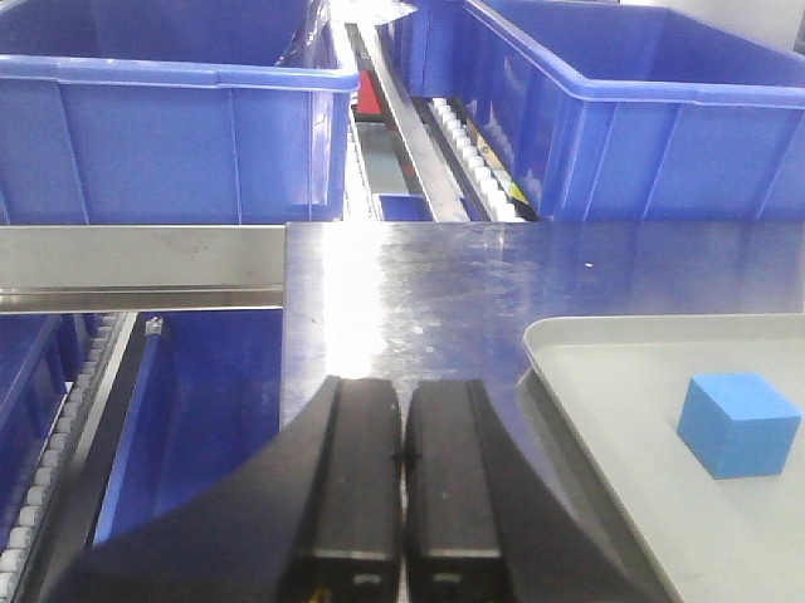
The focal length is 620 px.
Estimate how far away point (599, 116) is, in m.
0.581
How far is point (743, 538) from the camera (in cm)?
27.2
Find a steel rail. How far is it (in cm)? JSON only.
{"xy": [140, 264], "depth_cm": 60.5}
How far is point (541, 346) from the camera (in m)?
0.396
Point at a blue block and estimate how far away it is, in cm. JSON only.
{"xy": [738, 426], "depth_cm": 28.4}
